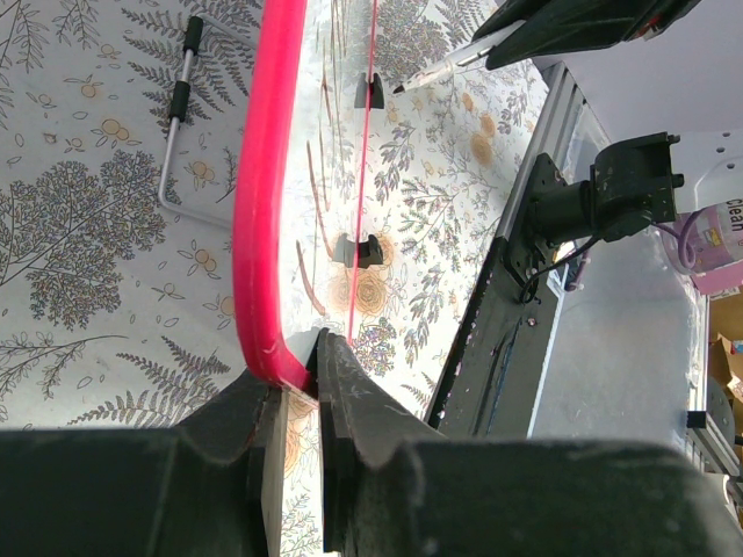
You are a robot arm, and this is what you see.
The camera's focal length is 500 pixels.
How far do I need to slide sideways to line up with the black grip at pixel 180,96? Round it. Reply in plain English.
Close to 0.09 m to the left.
